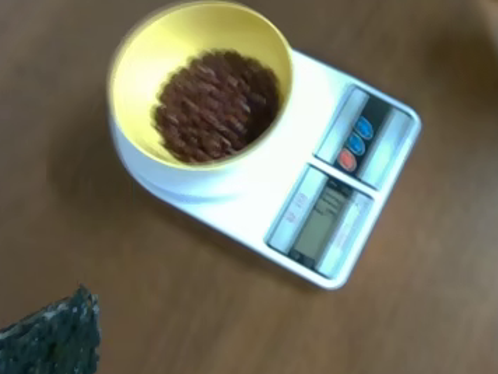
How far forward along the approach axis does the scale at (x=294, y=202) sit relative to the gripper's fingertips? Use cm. About 21.4cm along the axis.
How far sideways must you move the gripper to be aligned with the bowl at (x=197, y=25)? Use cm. Best guess: 8.4cm left.
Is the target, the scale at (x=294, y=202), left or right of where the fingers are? From what I can see, left.
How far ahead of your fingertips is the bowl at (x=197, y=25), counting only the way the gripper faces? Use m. Approximately 0.263m.
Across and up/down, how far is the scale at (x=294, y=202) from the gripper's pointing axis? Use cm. You'd move 1.5cm left and 9.7cm down.
